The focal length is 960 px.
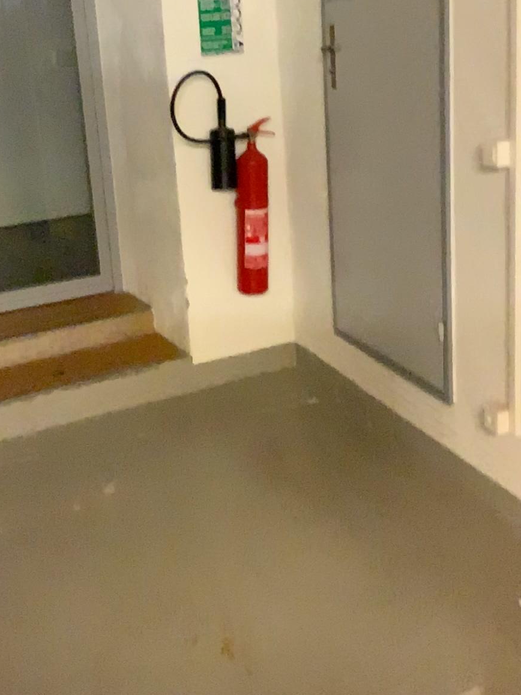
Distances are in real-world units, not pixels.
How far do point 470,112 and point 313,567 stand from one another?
4.60ft

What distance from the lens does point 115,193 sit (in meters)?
4.46

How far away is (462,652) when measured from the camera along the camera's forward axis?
8.26ft

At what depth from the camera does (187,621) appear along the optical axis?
2673 millimetres

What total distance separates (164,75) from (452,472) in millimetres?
1883

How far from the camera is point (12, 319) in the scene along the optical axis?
4.42 metres

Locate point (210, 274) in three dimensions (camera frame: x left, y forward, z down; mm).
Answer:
(216, 4104, -312)

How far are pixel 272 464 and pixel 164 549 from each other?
2.19 feet

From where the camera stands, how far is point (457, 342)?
306cm

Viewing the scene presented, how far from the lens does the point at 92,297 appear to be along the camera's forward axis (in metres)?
4.67

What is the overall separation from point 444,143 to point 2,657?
1.91m

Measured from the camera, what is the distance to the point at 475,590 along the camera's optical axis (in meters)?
2.77

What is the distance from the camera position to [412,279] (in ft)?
10.7

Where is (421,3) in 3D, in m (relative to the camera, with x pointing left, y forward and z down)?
(-0.49, 2.88, -1.04)

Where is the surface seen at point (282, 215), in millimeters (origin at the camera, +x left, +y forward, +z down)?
(-94, 4182, -573)

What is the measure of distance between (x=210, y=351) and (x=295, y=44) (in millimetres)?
1352

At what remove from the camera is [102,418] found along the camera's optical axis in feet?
13.1
